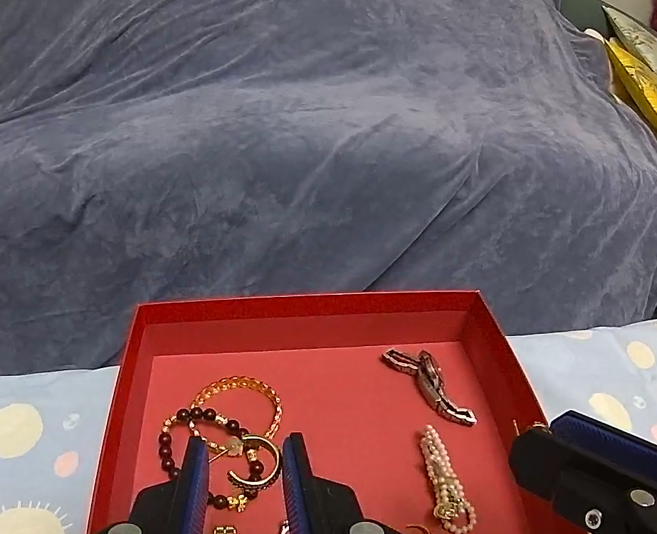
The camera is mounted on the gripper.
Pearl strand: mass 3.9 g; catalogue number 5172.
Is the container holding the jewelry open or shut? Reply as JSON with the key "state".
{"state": "open"}
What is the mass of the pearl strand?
The pearl strand has a mass of 3.9 g.
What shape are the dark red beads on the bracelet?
round, like small balls
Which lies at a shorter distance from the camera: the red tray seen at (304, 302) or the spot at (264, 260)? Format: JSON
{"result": "red tray seen at (304, 302)"}
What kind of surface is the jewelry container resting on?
It is resting on a light blue fabric printed with pale dots and other shapes.
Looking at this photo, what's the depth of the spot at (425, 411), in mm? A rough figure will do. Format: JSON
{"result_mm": 276}
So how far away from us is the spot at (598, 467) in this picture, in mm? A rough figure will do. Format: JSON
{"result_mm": 90}
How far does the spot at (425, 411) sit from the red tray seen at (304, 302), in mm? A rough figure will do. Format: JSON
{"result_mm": 108}
